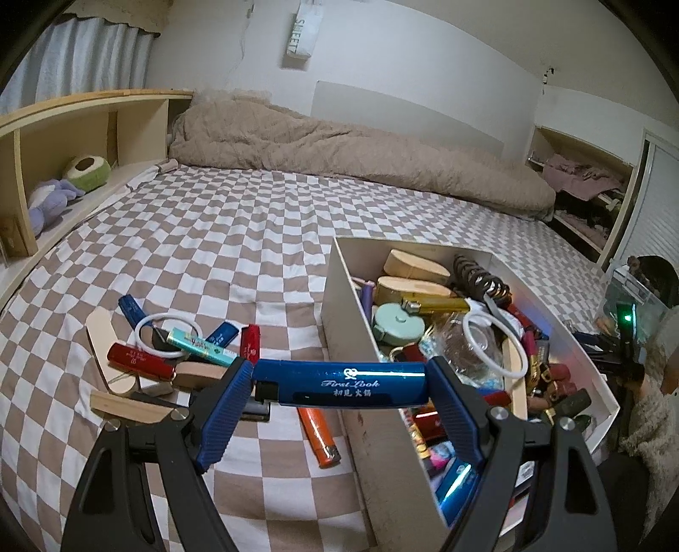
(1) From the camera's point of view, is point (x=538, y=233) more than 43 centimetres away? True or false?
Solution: True
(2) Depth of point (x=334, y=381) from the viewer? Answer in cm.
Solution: 11.0 centimetres
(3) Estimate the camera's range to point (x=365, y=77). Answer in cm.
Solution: 93.0 centimetres
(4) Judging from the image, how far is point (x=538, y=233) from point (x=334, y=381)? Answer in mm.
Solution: 1351 millimetres
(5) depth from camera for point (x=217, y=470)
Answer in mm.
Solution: 159 millimetres
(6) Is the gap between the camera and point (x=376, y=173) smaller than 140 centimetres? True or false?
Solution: True
